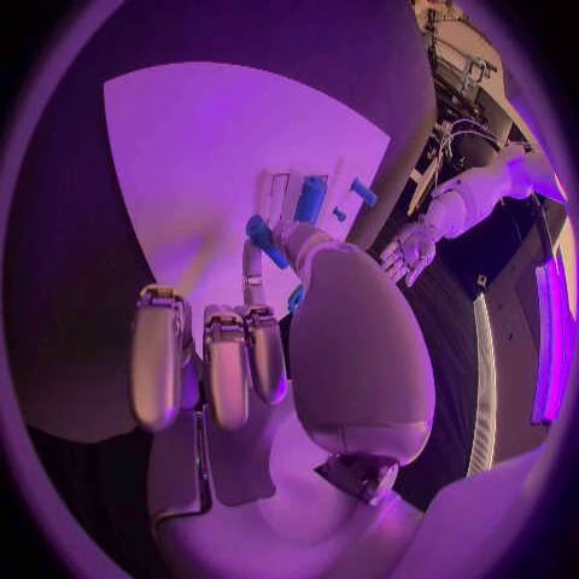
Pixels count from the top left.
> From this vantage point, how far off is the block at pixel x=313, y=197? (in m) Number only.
0.155
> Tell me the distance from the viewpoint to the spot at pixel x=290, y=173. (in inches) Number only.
5.5
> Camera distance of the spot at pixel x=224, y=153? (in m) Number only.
0.101
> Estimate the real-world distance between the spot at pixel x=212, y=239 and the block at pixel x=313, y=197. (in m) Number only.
0.104
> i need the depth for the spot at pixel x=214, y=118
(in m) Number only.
0.080
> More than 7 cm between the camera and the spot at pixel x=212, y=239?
Yes
